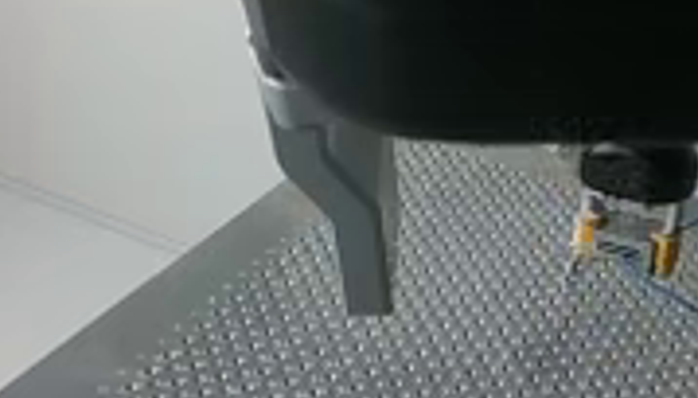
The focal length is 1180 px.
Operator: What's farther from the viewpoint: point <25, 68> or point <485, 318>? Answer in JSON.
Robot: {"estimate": "point <25, 68>"}
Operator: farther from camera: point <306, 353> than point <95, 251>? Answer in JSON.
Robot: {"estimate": false}
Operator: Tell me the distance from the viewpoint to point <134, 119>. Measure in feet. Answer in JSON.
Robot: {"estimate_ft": 6.6}
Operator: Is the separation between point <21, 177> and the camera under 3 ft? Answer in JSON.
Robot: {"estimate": false}
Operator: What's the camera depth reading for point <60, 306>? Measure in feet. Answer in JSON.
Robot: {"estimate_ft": 6.5}
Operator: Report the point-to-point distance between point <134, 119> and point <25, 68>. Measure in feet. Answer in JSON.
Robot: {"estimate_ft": 0.7}
